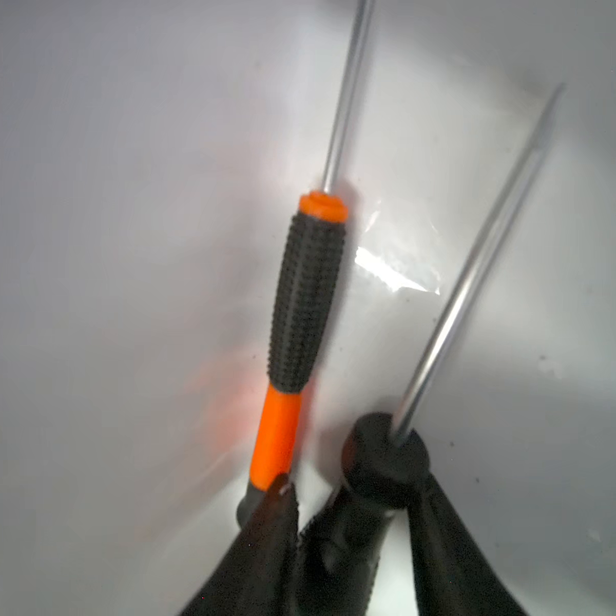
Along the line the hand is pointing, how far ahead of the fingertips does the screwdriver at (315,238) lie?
approx. 1.4 centimetres
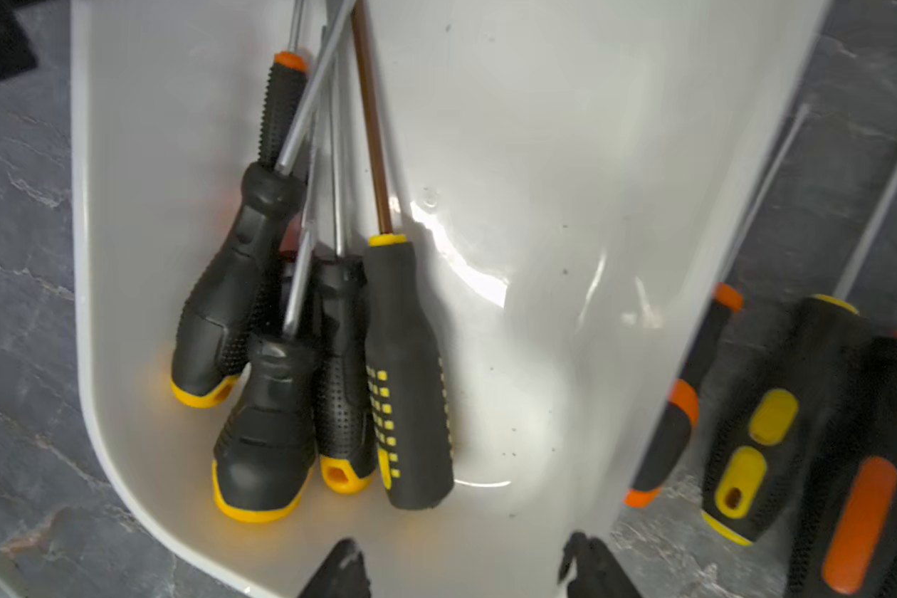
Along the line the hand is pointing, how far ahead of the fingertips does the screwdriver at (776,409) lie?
approx. 6.6 centimetres
